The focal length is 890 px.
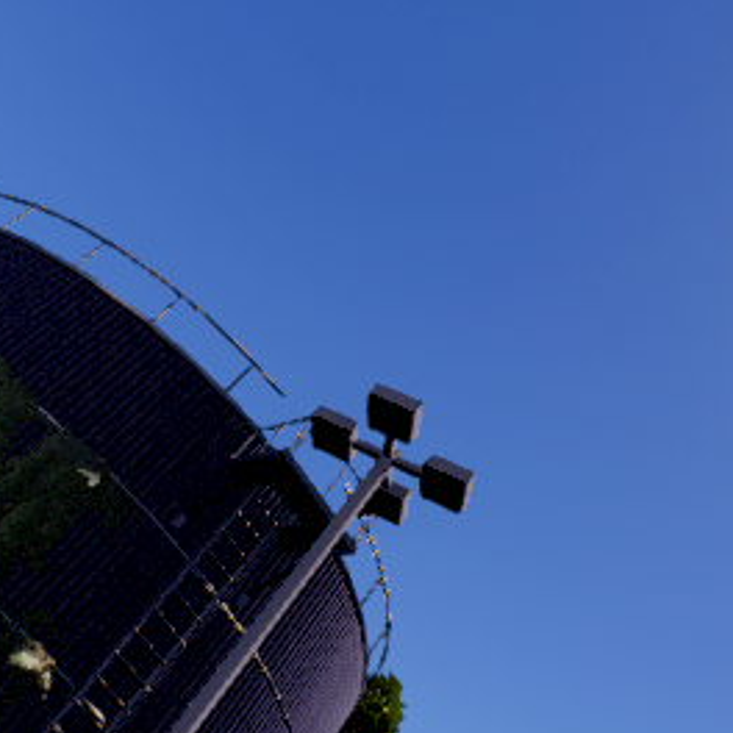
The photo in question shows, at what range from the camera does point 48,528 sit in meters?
14.5

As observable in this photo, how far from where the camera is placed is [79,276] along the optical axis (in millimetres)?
17775

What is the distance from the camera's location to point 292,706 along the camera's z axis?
18.2 metres

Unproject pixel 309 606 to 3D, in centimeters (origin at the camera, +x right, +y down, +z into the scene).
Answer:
(-124, 510, 1836)

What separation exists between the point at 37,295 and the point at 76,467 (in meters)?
3.97

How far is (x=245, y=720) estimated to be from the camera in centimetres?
1678

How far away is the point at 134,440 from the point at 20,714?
17.1 feet

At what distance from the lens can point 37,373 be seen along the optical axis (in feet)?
52.7

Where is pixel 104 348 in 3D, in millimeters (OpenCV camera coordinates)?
(-5147, -304, 16906)

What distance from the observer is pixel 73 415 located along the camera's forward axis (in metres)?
15.9

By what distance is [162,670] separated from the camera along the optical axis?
14.9 m

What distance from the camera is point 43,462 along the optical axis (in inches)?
593

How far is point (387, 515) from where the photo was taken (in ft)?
43.8

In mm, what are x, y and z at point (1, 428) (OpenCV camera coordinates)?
(-6470, 1141, 15048)
